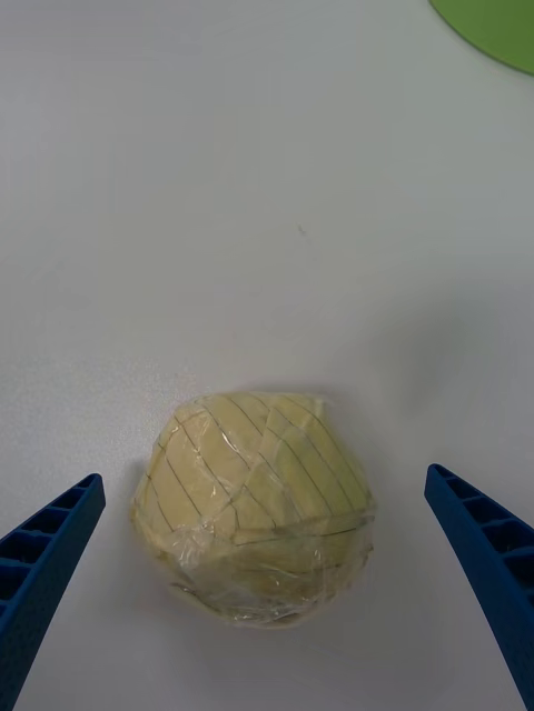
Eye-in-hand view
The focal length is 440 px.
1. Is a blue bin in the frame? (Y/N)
N
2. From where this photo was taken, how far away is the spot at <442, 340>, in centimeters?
17.1
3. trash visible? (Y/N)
Y
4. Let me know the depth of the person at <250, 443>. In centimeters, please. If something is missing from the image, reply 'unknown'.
unknown
